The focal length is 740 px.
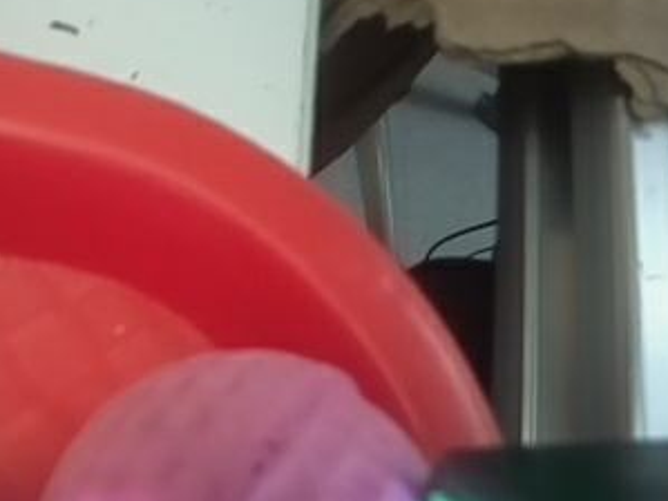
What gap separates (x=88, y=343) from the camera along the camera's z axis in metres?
0.084

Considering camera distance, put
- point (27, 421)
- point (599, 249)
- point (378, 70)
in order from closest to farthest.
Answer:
point (27, 421)
point (599, 249)
point (378, 70)

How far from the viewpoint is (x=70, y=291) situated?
85 millimetres

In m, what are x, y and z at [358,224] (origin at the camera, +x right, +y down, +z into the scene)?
(0.003, -0.003, 0.087)

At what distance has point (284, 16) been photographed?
0.390ft

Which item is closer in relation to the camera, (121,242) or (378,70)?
(121,242)

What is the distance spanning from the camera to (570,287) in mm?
104

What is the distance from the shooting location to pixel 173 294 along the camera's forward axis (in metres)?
0.088

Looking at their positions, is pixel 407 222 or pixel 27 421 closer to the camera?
pixel 27 421

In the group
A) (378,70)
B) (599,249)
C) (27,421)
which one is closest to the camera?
(27,421)

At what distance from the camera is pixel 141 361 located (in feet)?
0.283

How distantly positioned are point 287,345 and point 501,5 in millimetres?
58

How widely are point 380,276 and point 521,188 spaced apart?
0.040 m

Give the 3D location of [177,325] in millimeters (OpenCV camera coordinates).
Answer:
(-19, 9, 89)

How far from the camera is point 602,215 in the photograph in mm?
103

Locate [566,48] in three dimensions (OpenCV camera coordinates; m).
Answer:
(0.031, -0.027, 0.105)

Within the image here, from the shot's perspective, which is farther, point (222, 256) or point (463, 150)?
point (463, 150)

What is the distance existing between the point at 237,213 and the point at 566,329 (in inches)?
1.93

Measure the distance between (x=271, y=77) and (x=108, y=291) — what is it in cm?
4.5

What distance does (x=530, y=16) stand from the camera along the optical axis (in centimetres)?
10.7

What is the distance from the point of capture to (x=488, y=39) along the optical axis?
0.107 metres

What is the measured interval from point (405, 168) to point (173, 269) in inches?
1.88
